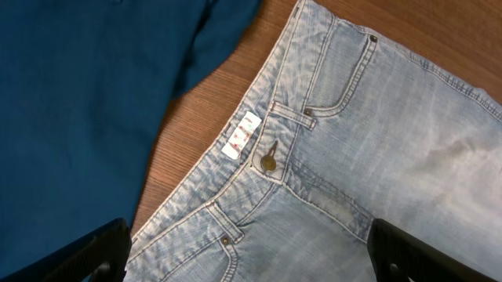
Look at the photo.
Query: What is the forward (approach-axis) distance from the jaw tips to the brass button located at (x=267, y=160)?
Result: Around 169mm forward.
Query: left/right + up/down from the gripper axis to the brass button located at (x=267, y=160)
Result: Go 18mm to the right and 68mm down.
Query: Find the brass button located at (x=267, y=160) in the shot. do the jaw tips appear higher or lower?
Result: The jaw tips are lower in the shot.
